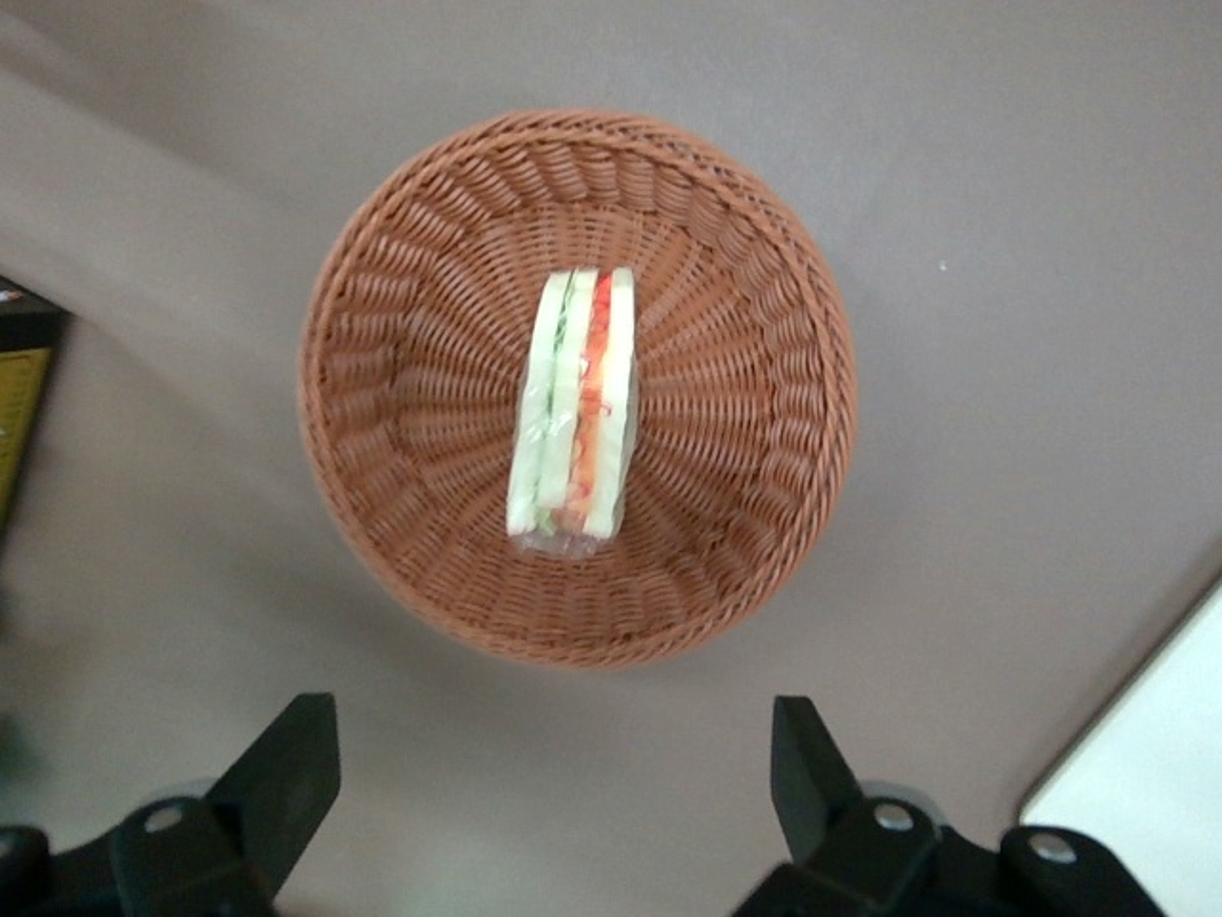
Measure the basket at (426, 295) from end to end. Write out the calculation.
Physical size ≈ 29.0 cm
Edge pixels: (578, 111), (578, 665)
Size in pixels = 665 - 111 = 554 px
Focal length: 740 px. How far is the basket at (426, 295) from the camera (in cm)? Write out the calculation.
Depth = focal length × physical size / size in pixels = 740 × 29.0 / 554 = 38.7 cm
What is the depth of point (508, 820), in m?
0.518
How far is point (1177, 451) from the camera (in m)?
0.417
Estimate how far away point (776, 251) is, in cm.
36.1
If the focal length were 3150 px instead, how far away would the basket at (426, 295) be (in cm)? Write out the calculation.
Depth = focal length × physical size / size in pixels = 3150 × 29.0 / 554 = 164.9 cm
